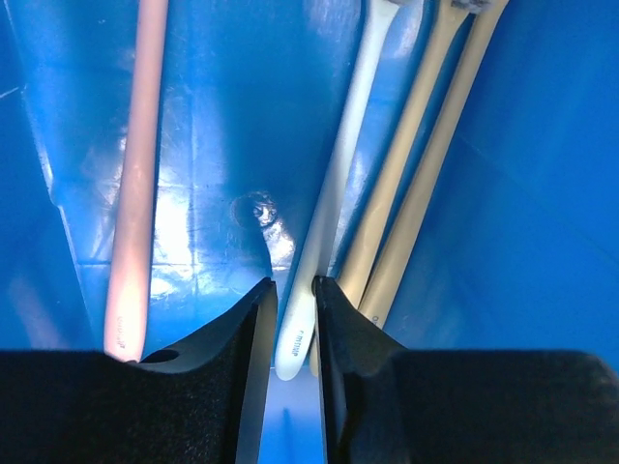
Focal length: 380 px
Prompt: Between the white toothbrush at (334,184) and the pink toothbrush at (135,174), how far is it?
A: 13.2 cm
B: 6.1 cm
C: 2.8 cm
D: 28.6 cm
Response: B

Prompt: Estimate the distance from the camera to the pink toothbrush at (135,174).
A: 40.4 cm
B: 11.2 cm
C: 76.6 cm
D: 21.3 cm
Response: B

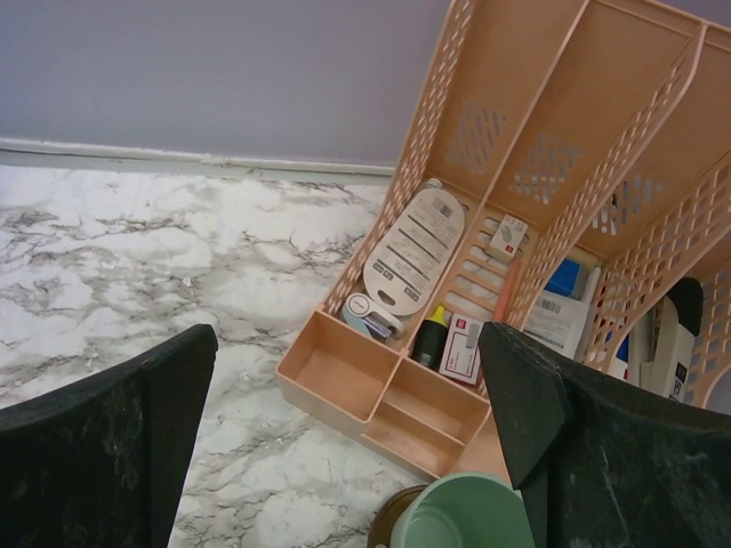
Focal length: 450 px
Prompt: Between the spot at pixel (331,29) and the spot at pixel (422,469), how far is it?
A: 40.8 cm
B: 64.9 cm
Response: A

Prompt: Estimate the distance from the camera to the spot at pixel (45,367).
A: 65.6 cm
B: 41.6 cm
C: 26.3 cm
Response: B

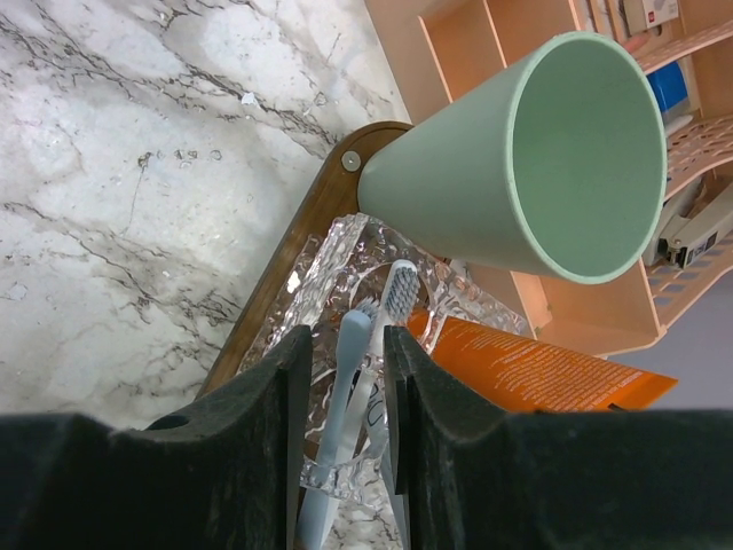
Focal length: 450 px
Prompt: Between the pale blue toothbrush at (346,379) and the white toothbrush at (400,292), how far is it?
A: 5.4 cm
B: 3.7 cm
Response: B

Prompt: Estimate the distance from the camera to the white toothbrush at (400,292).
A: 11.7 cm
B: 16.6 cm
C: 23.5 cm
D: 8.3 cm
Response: B

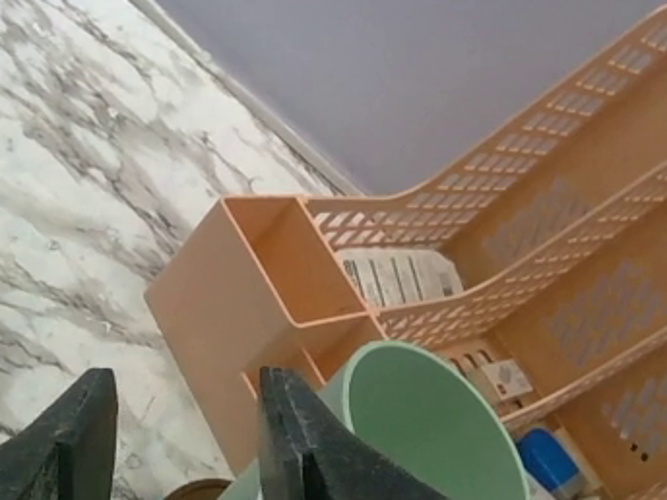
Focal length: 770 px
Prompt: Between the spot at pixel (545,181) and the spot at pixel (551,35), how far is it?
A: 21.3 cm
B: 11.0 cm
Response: B

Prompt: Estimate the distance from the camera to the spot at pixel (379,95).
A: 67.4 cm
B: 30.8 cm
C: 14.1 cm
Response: A

